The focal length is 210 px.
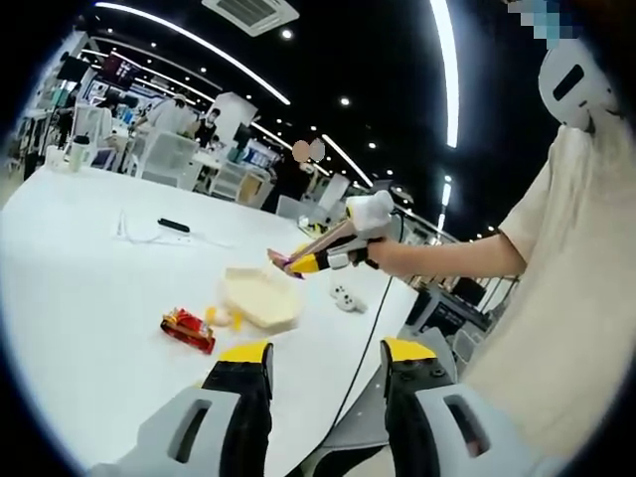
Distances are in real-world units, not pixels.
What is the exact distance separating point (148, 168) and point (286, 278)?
1586 mm

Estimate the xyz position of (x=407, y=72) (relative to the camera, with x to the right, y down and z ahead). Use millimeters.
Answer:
(1083, -2181, 1851)

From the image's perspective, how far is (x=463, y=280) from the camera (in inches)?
118.66

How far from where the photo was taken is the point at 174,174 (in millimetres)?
1466

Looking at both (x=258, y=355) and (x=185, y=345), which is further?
(x=185, y=345)

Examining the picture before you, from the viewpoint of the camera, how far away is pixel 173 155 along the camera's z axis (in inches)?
52.33

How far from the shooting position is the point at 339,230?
36.0 centimetres

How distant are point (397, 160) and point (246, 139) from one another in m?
3.38

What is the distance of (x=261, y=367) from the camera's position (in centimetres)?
7.6

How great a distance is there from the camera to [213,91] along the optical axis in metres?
4.15

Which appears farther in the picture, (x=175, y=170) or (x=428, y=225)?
(x=428, y=225)

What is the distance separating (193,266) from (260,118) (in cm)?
572.6

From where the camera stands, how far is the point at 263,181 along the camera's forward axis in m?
4.20

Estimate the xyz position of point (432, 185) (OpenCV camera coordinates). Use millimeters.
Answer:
(2710, -1432, 4559)

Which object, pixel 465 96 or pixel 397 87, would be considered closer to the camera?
pixel 465 96

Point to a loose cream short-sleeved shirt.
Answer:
(571, 298)

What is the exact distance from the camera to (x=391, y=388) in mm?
68

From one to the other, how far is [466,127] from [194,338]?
339.7 centimetres
